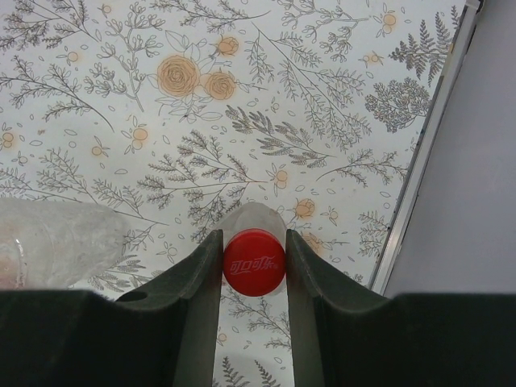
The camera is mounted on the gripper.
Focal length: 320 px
[request] how much further forward from the fingertips to the table rail seen at [419, 169]
(in meters)
[reply] 0.152
[request] So is the table rail seen at [419, 169] left of the fingers, or right of them?
[reply] right
[request] Is the red cap seen at [254, 263] at a distance of less than 0.04 m from the tips of the gripper fingers? Reply YES or NO.
[reply] YES
